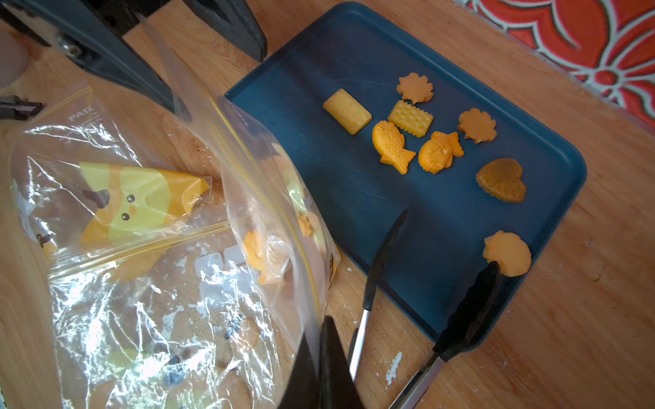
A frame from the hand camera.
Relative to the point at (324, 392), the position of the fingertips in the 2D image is higher.
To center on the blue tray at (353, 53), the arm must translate right.
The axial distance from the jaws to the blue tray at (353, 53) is 31.6 cm.
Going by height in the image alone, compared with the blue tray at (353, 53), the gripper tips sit lower.
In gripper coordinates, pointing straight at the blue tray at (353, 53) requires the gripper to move up.
